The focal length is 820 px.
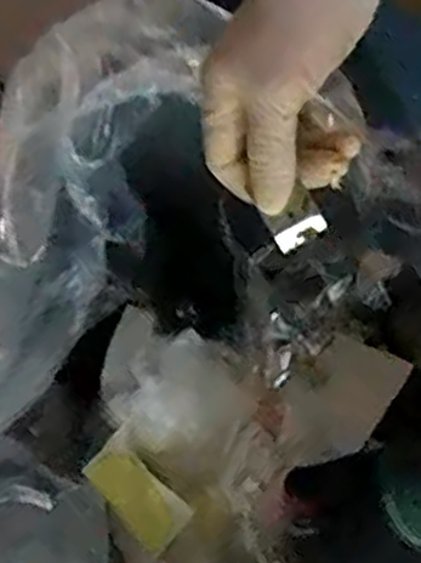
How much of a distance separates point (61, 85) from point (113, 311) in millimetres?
173

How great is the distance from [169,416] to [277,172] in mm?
257

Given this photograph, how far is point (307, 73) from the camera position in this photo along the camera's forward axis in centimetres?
37.3

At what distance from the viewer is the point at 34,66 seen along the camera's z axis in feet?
1.80

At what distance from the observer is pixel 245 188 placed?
40.7 cm

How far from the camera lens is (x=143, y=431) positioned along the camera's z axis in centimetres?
58.7

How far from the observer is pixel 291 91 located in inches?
14.71

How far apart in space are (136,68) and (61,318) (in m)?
0.17

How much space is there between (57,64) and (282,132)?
8.78 inches

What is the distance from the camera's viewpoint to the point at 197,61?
55.3 cm

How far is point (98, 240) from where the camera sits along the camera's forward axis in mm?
574

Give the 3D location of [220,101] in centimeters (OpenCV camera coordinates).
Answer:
(0.5, -8.2, 39.8)

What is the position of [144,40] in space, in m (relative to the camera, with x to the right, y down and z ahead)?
(-0.041, -0.153, 0.560)

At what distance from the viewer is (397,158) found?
54.5cm

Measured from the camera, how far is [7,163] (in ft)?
1.70

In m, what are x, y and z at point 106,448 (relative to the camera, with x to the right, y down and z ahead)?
(-0.079, 0.128, 0.615)

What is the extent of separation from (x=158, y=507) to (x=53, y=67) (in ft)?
1.06
